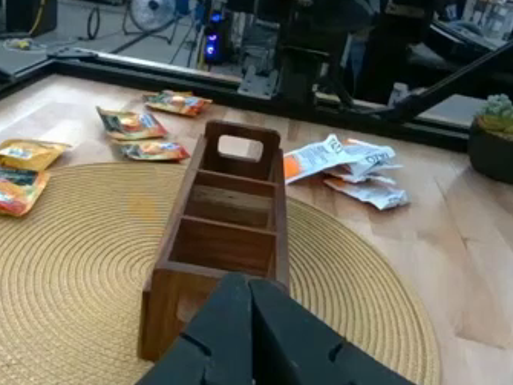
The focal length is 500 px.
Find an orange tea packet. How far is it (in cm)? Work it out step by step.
Location: (175, 102)
Edge pixels: (144, 96), (206, 107)
Size in pixels = sqrt((206 - 144)^2 + (107 - 96)^2) = 63 px
True size ≈ 9.2 cm
Distance = focal length * true size / size in pixels = 500 * 9.2 / 63 = 73.0 cm
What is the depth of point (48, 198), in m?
0.424
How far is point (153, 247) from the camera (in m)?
0.381
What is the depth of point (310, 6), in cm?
50.8
